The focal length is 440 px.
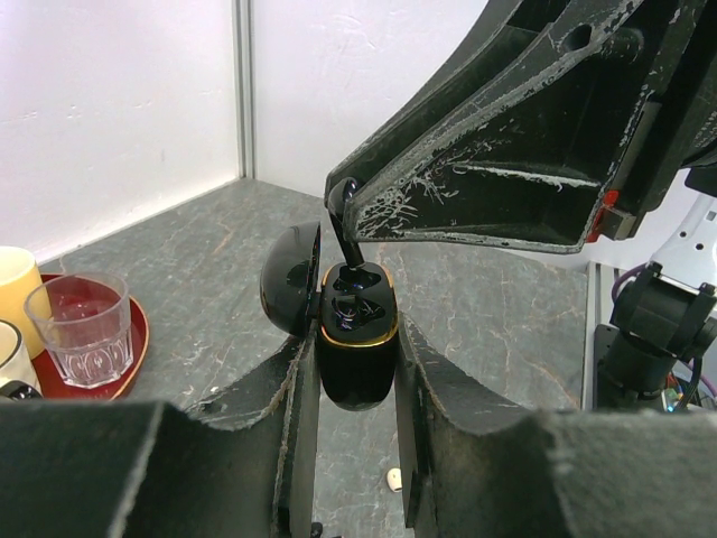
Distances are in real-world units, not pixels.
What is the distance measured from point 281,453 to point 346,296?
6.5cm

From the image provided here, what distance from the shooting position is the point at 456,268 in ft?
2.31

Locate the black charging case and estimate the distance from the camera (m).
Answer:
(356, 336), 0.117 m

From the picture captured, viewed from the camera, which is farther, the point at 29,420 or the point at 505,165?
the point at 505,165

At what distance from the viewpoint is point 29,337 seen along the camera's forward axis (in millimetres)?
420

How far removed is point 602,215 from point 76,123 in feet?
2.32

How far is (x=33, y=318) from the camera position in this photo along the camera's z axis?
0.38m

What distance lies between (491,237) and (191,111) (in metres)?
0.80

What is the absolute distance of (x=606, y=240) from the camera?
0.75m

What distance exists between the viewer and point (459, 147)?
12.9 cm

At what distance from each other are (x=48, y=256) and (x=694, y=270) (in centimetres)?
79.4

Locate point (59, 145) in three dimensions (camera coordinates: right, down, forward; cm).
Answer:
(-42.8, -17.6, 60.8)

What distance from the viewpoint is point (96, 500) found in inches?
1.17

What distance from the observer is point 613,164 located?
5.25 inches

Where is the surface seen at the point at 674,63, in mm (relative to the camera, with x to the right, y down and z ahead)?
(86, -58, 121)

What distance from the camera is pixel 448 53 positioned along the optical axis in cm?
71.1

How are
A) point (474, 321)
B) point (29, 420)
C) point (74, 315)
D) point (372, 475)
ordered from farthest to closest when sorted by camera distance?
point (474, 321), point (74, 315), point (372, 475), point (29, 420)

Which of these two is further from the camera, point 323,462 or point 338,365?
point 323,462
